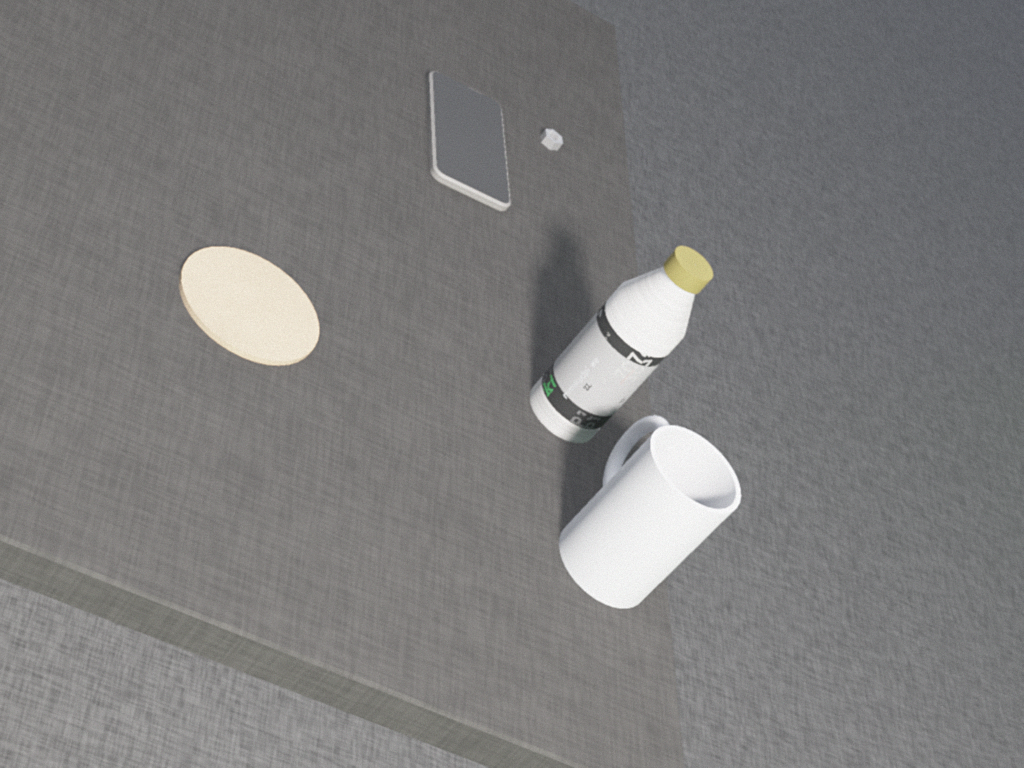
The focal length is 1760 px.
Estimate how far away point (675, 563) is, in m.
1.09
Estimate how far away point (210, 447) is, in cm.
100.0
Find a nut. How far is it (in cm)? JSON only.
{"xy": [551, 139], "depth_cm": 146.0}
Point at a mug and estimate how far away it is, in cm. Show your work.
Location: (648, 512)
Edge pixels: (573, 577), (707, 442)
Span in pixels = sqrt((707 - 573)**2 + (577 - 442)**2) = 190 px
Actual span ~ 11.9 cm
Depth = focal length * actual span / span in pixels = 1760 * 11.9 / 190 = 110.2 cm
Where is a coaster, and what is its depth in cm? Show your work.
Location: (248, 306)
Edge pixels: (185, 263), (312, 348)
Span in pixels = sqrt((312 - 185)**2 + (348 - 263)**2) = 153 px
Actual span ~ 9.4 cm
Depth = focal length * actual span / span in pixels = 1760 * 9.4 / 153 = 108.1 cm
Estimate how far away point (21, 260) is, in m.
1.01
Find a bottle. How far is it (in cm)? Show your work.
Location: (619, 347)
Edge pixels: (549, 428), (700, 255)
Span in pixels = sqrt((700 - 549)**2 + (428 - 255)**2) = 230 px
Actual span ~ 15.9 cm
Depth = focal length * actual span / span in pixels = 1760 * 15.9 / 230 = 121.7 cm
